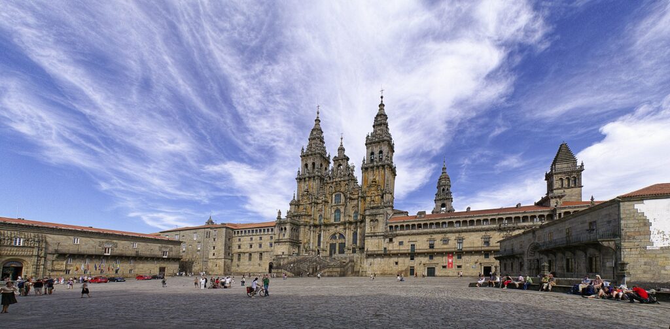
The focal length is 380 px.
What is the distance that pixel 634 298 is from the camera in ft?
60.3

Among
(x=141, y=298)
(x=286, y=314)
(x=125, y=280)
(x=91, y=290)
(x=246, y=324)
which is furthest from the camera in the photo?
(x=125, y=280)

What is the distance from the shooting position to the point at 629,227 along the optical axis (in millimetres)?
23125

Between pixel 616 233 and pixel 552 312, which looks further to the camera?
pixel 616 233

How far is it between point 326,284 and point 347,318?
1013 inches

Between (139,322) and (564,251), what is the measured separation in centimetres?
3121

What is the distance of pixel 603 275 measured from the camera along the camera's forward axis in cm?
2489

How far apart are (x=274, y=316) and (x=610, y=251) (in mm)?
22400

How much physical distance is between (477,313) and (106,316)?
14.0 m

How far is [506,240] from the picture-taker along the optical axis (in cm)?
4778

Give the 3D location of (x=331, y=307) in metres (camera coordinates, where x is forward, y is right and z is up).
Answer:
(16.73, -0.16, -6.36)

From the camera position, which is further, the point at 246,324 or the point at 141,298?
the point at 141,298

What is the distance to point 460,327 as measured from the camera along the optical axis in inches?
448

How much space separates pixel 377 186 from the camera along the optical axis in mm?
77625

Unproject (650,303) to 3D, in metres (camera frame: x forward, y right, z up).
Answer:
(18.00, 15.04, -6.65)

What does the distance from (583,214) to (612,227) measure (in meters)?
3.66

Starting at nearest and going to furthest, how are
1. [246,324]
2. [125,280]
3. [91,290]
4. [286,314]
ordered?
[246,324] < [286,314] < [91,290] < [125,280]

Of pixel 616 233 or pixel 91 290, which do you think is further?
pixel 91 290

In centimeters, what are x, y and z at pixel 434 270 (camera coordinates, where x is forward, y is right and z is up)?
(6294, 1665, -1769)

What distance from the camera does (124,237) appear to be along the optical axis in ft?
216

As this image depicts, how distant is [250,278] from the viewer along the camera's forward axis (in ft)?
226

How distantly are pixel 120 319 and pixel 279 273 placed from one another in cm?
5867

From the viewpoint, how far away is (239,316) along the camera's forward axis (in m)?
14.1
